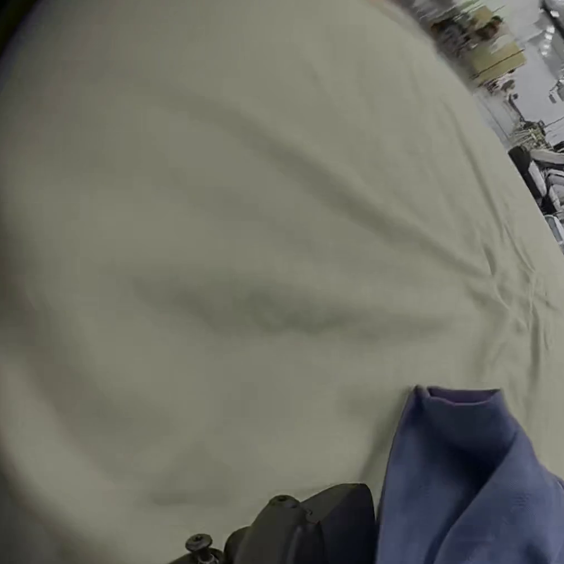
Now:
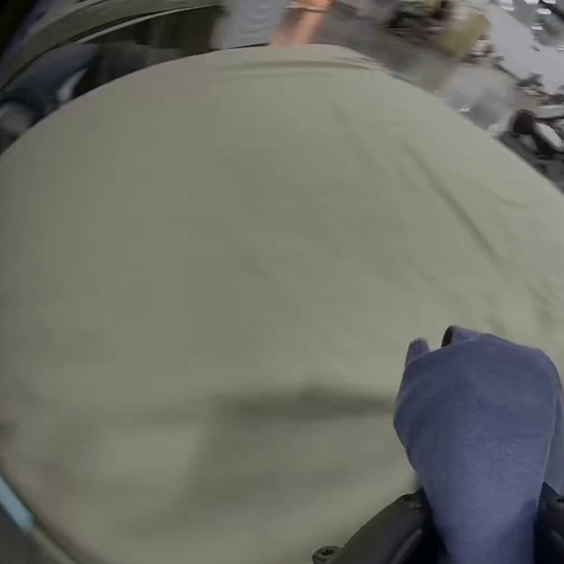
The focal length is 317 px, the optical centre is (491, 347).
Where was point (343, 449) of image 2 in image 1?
[328, 227]
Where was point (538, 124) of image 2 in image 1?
[532, 163]
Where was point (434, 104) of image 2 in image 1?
[465, 96]
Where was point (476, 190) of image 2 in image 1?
[484, 158]
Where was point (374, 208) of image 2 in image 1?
[411, 109]
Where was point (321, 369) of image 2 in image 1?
[336, 159]
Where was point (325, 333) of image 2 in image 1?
[349, 142]
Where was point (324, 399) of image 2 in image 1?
[329, 178]
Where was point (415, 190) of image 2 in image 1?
[442, 123]
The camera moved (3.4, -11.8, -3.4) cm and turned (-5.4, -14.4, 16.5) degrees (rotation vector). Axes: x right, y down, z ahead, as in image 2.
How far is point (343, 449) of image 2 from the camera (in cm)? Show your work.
Match in image 1: (328, 227)
Lens distortion: too large to triangulate
Estimated depth ~ 18.4 cm
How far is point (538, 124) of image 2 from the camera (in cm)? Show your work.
Match in image 1: (532, 163)
Lens distortion: too large to triangulate
Estimated depth ~ 309.7 cm
